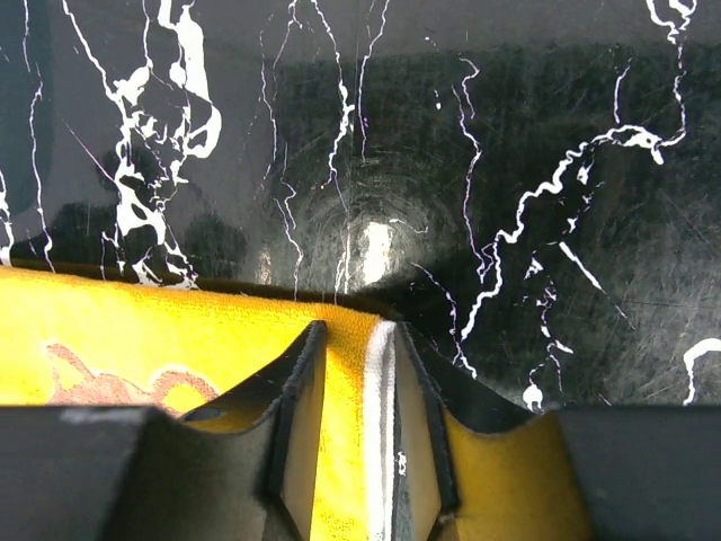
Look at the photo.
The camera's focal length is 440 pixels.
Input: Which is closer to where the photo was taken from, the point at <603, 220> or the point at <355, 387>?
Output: the point at <603, 220>
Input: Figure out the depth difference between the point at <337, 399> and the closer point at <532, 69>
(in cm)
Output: 4.0 cm
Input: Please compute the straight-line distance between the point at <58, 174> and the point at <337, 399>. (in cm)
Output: 16.4 cm
